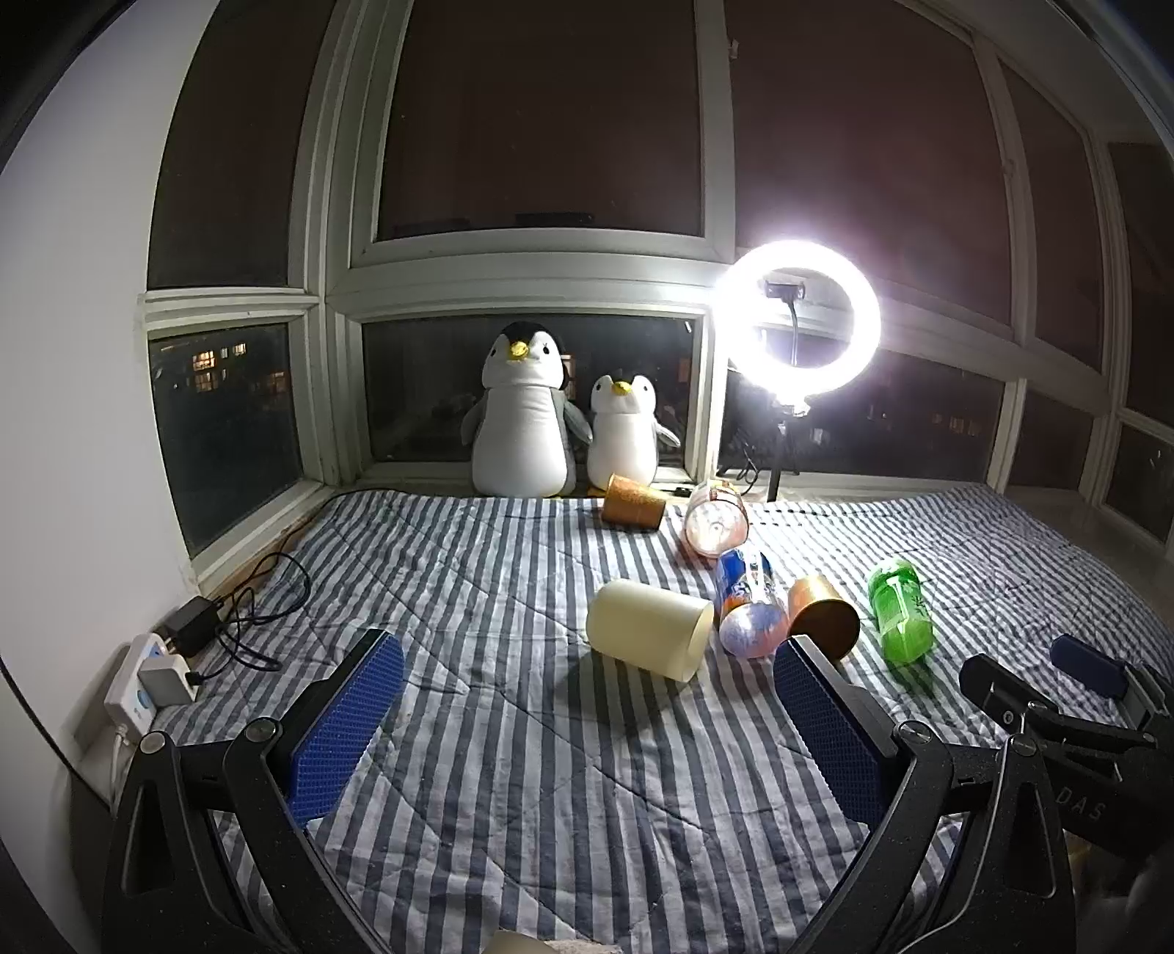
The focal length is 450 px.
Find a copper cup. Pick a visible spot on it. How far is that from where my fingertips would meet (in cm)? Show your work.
Where the fingertips would meet: at (588, 619), depth ≈ 13.1 cm
Copper cup: at (633, 505), depth ≈ 62.9 cm
Forward = object depth − fingertip depth = 62.9 − 13.1 = 49.8 cm
Right of the fingertips ≈ 6.1 cm
Down from the fingertips ≈ -2.9 cm
Total distance = √(forward² + right² + down²) = √(49.8² + 6.1² + (-2.9)²) = 50.3 cm
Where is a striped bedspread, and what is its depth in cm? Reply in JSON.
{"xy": [540, 787], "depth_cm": 26.7}
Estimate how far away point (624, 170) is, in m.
0.635
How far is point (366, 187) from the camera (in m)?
0.607
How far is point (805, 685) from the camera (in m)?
0.094
